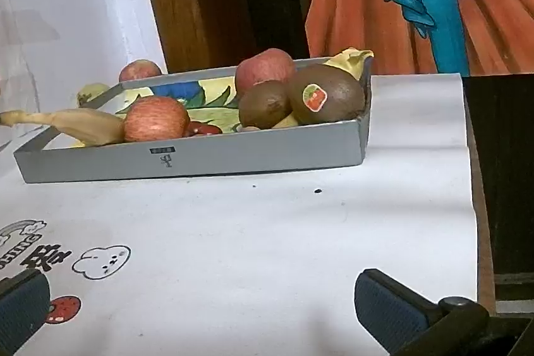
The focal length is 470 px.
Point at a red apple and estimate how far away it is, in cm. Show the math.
Pixel: (272, 64)
Endpoints: (235, 79), (293, 60)
Size in the image = √((293 - 235)² + (79 - 60)²) = 61 px
Physical size ≈ 6.8 cm
Depth = focal length × physical size / size in the image = 470 × 6.8 / 61 = 52.4 cm
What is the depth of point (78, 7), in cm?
66.4
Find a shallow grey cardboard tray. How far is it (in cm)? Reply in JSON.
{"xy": [324, 144], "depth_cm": 35.5}
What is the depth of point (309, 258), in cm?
26.7
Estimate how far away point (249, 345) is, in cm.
21.4
